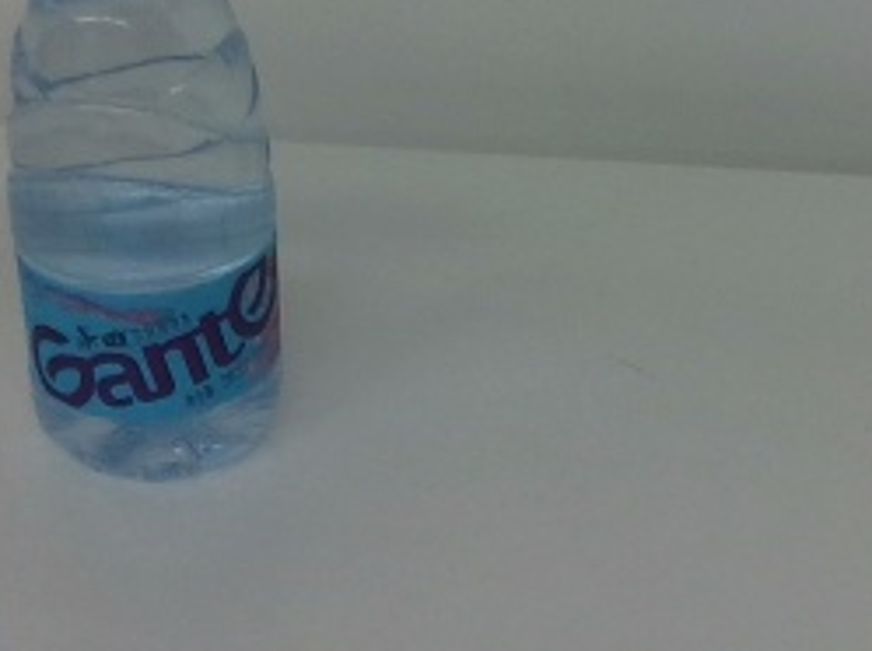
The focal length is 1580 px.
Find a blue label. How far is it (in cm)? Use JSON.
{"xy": [145, 355], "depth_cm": 40.7}
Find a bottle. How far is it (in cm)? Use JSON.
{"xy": [145, 222], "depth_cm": 39.5}
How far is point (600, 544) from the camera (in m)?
0.413
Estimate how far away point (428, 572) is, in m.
0.400
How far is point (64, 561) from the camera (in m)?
0.394
